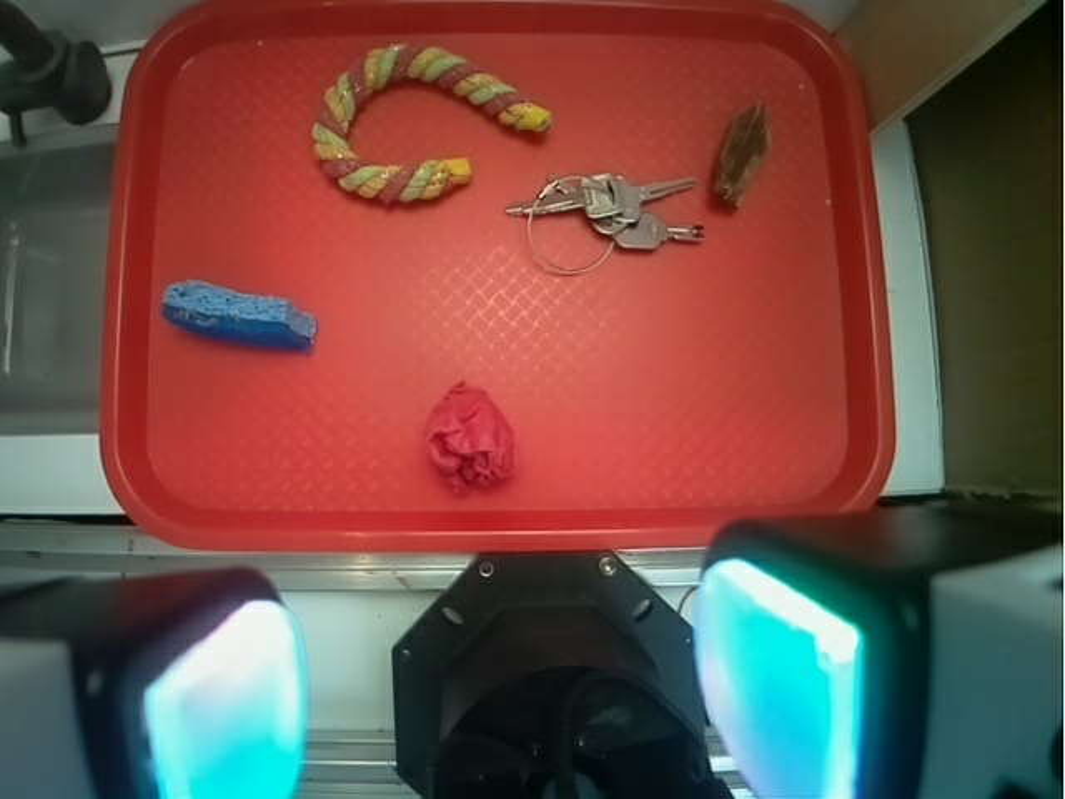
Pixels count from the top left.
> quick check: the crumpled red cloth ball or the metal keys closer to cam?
the crumpled red cloth ball
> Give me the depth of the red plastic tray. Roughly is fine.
Roughly 27 centimetres from the viewpoint.
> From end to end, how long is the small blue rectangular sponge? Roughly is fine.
Maybe 7 centimetres.
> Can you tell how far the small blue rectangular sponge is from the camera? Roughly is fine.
About 25 centimetres from the camera.
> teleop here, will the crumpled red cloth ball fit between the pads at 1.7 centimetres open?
No.
